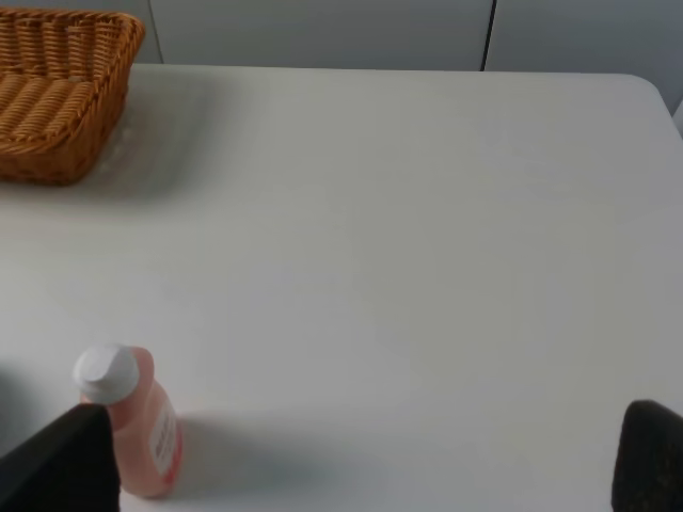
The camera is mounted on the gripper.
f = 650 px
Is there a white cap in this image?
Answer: Yes.
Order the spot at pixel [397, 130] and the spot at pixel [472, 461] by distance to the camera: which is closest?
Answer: spot at pixel [472, 461]
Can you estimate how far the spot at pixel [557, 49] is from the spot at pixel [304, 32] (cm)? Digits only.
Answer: 29.8
